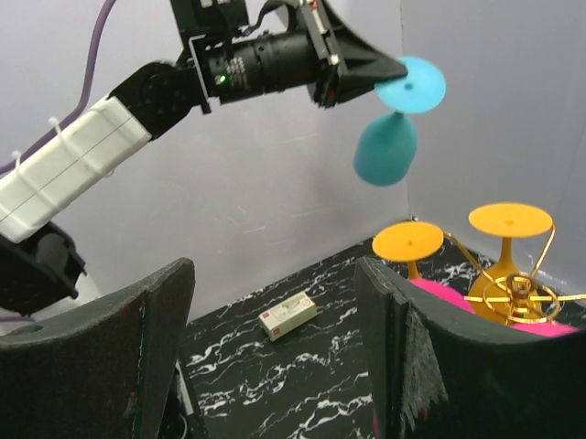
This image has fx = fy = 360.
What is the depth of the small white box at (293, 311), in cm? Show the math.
Real size ≈ 11.5 cm
Edges: (264, 329), (312, 301)
Size in the image = √((312 − 264)² + (329 − 301)²) = 56 px
Distance from the camera = focal length × real size / size in the image = 360 × 11.5 / 56 = 73.9 cm
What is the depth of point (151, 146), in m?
0.697
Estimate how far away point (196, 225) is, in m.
0.798
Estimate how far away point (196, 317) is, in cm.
84.8
